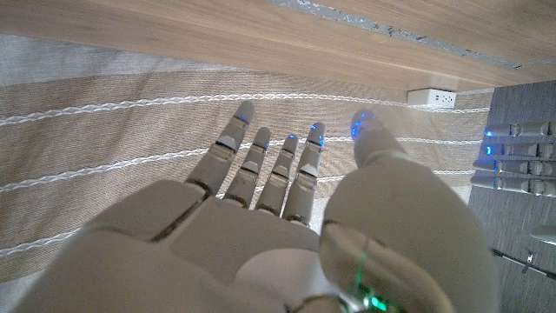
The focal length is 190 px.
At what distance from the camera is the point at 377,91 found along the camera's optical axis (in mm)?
600

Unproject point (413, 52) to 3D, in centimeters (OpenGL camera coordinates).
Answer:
(22.7, 17.6, -33.4)

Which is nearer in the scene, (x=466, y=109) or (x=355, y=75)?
(x=355, y=75)

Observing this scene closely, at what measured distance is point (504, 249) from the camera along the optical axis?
1.350 metres

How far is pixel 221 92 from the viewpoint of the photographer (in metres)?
0.443

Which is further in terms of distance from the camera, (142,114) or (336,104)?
(336,104)

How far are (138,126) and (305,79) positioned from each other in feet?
1.292

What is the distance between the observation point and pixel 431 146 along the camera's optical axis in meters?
0.708

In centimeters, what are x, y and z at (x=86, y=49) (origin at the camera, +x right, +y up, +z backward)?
(-35.9, 19.5, -35.8)

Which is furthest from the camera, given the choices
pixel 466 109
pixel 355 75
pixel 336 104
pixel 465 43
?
pixel 466 109

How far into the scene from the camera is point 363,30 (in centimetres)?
26.4

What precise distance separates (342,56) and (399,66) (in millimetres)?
139

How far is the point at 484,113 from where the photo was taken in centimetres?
72.9

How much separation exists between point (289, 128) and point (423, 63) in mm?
302

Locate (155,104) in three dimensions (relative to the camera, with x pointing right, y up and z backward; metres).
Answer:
(-0.261, 0.112, -0.402)

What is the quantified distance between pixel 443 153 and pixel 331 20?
2.438 ft

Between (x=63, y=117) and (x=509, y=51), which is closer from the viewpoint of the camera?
(x=509, y=51)

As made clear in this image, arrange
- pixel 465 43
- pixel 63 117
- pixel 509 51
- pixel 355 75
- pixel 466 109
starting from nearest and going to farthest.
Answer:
pixel 465 43
pixel 509 51
pixel 63 117
pixel 355 75
pixel 466 109

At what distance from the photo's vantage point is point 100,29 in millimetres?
284

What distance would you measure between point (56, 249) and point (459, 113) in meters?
1.196

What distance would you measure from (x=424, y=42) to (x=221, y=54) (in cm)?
33.8

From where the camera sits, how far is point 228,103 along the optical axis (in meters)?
0.452

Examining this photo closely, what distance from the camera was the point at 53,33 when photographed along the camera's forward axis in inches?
11.82
